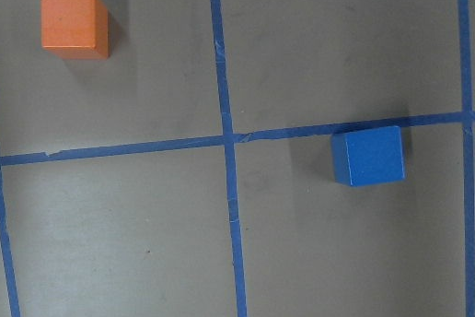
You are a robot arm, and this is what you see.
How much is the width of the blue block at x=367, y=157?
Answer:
A gripper closing on the blue block at x=367, y=157 needs an opening of about 6.0 cm.
